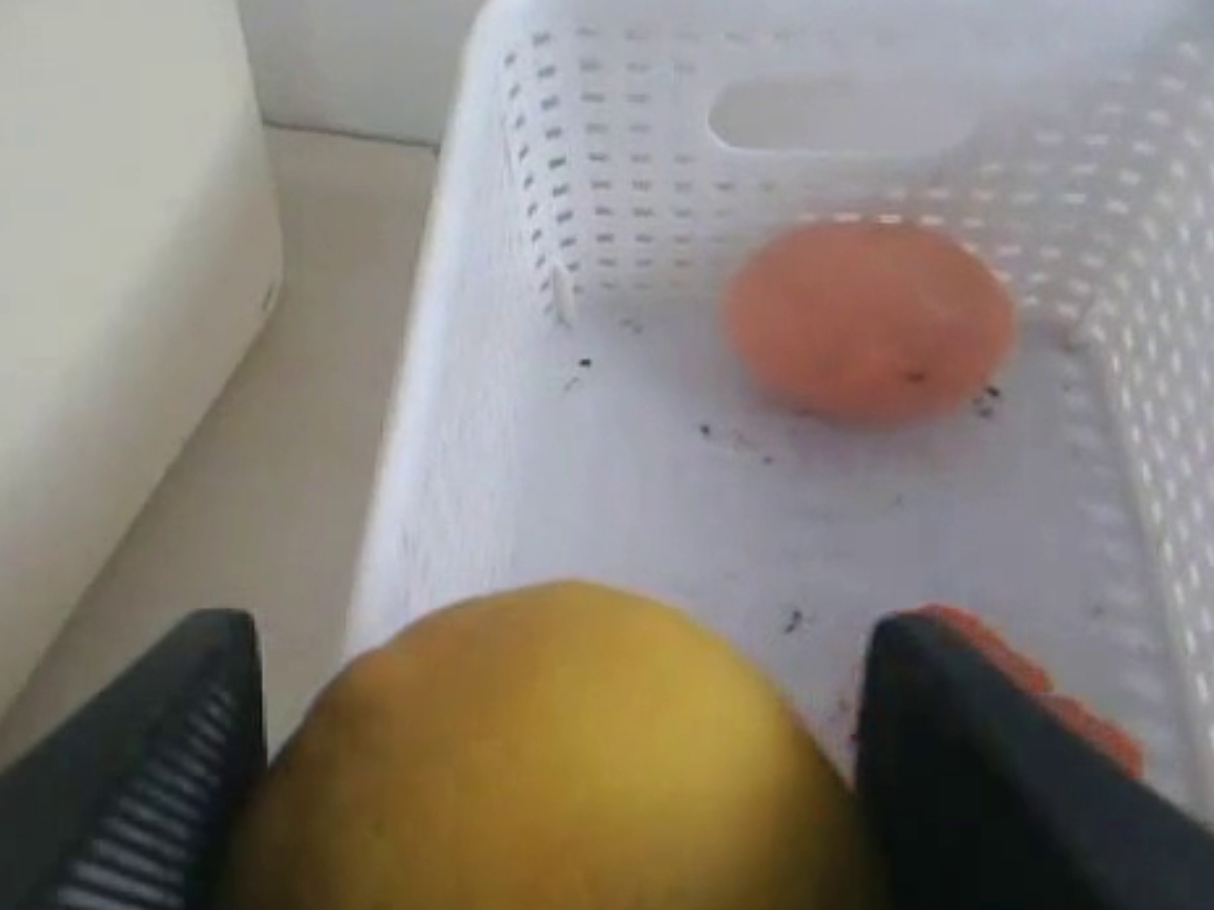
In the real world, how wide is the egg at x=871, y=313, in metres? I'd say 0.061 m.
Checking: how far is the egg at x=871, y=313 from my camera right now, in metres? Somewhere near 0.266 m.
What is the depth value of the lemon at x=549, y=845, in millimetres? That's 83 mm.
